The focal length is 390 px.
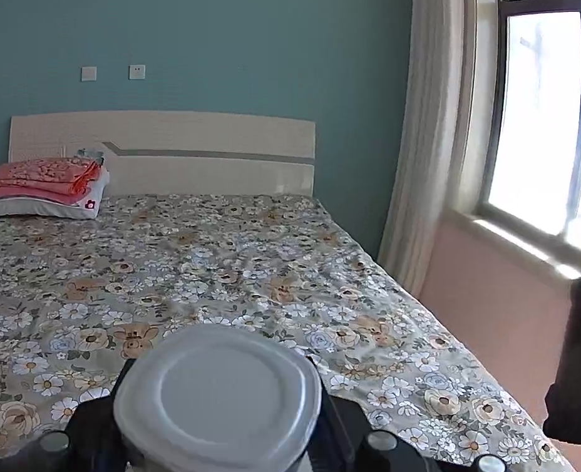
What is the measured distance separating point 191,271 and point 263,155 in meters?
1.118

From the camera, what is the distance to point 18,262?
3.574 ft

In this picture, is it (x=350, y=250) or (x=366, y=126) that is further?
(x=366, y=126)

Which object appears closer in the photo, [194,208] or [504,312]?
[504,312]

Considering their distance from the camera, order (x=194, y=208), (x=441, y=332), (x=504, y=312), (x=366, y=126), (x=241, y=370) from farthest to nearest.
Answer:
(x=366, y=126) > (x=194, y=208) > (x=504, y=312) > (x=441, y=332) > (x=241, y=370)

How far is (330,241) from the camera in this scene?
5.403ft

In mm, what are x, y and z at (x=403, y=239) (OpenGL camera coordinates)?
(656, -10, -2157)

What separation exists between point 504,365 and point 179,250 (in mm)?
1482

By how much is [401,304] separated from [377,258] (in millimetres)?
1461

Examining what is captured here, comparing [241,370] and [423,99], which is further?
[423,99]

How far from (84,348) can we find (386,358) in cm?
69.9

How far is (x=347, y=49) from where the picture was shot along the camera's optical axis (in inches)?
83.38

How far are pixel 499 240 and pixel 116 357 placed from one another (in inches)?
64.11

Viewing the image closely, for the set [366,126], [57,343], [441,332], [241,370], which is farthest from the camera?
[366,126]

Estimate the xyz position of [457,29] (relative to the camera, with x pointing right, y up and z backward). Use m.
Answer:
(0.936, 1.103, -1.702)

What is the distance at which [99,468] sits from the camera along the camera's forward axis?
0.199 ft

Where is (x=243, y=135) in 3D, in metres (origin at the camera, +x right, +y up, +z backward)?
(-0.249, 0.568, -2.102)

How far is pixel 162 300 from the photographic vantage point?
1004 millimetres

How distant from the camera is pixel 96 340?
76.2 centimetres

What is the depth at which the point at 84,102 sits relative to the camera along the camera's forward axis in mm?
1846

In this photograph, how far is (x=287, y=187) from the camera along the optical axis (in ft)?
7.255

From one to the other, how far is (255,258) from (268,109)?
110.8cm

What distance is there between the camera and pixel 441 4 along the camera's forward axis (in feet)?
5.564
